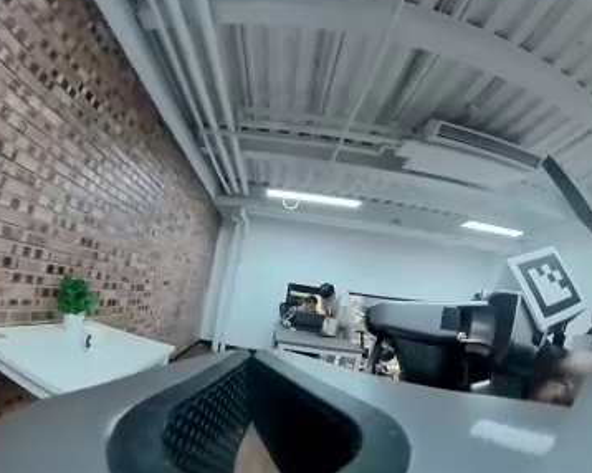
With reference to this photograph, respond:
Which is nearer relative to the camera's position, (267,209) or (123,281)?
(123,281)

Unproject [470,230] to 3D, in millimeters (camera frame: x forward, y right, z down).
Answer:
(4121, 3101, -95)

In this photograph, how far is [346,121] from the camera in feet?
7.680

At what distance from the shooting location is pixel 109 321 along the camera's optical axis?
4.532 feet

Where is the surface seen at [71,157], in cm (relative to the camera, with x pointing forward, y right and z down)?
(88.3, -108.3, -39.8)

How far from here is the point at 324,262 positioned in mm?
4313

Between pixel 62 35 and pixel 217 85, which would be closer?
pixel 62 35

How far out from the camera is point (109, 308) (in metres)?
1.371

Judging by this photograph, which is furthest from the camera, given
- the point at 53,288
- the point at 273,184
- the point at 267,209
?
the point at 273,184

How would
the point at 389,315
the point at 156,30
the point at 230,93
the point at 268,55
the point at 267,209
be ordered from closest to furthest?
1. the point at 389,315
2. the point at 156,30
3. the point at 268,55
4. the point at 230,93
5. the point at 267,209

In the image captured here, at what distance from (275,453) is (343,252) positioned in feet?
14.411

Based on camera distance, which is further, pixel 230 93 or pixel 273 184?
pixel 273 184

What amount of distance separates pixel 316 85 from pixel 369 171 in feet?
3.852

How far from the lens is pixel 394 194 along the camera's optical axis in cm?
387.8

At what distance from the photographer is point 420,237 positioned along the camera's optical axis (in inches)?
162.44

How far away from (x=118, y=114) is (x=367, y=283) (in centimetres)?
422.1

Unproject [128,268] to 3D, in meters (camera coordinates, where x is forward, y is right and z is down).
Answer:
(1.572, -1.238, 0.249)

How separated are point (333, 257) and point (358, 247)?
49.3 centimetres

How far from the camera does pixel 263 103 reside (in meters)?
2.338

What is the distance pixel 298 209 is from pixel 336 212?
599 mm

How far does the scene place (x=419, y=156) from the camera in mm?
2362

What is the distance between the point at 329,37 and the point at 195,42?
983mm

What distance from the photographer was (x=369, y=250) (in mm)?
4462
